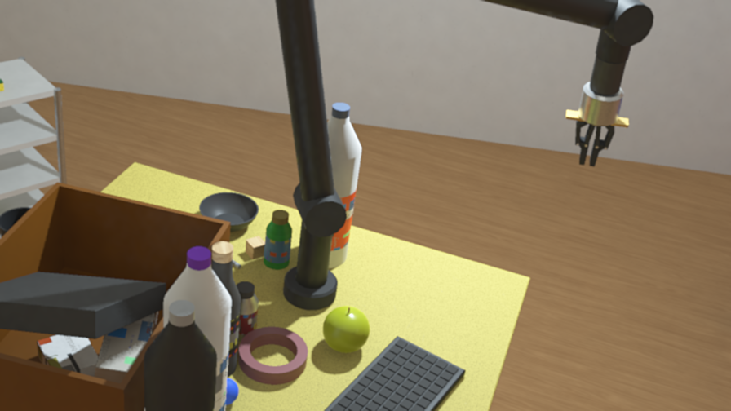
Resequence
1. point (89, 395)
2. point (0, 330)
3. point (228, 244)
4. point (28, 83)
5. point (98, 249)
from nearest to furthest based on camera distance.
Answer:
1. point (89, 395)
2. point (228, 244)
3. point (0, 330)
4. point (98, 249)
5. point (28, 83)

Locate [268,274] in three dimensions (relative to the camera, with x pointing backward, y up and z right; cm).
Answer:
(-168.1, -12.4, -17.4)

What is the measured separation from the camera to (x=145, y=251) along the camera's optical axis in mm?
1566

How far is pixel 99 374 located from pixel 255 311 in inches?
11.85

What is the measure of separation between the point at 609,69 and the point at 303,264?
0.601 metres

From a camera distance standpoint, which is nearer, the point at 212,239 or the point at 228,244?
the point at 228,244

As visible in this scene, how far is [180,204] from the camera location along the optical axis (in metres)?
1.832

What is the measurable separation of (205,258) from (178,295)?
6.4 cm

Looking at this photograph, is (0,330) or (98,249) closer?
(0,330)

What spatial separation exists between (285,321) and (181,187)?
0.447m

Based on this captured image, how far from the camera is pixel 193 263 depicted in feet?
3.891

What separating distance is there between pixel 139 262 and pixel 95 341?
163 mm

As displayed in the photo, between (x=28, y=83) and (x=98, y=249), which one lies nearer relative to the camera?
(x=98, y=249)

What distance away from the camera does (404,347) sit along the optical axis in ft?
5.047

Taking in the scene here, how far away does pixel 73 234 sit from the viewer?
62.27 inches

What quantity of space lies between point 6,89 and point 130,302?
4.673ft

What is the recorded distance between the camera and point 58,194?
5.041 ft

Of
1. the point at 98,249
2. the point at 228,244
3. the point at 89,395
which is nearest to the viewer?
the point at 89,395

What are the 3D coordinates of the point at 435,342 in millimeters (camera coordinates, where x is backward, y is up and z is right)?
(-1581, -232, 118)

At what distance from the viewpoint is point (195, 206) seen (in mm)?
1832

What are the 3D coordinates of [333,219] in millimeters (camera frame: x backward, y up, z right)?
(-1521, -23, -52)

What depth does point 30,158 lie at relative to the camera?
107.09 inches

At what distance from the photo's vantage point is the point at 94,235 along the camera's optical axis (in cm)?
157.2
